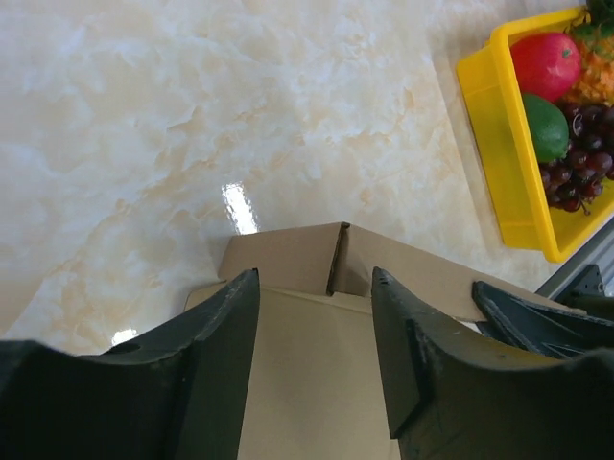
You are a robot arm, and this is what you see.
Prompt: Which of the point at 269,399 and the point at 409,343 is at the greater distance from the camera?
Response: point at 269,399

Prompt: Which of the box panel at 307,383 and the point at 414,231 is at the greater distance from the camera?
Response: point at 414,231

Prompt: Which of the point at 339,49 and the point at 598,80 is at the greater distance from the camera?
Response: point at 598,80

Prompt: Which of the point at 113,103 and the point at 345,206 is at the greater distance from the camera?
Response: point at 345,206

Prompt: What's the length of the vector from the point at 113,103 to the box panel at 307,383 (metres)? Leave out the unit.
Response: 0.240

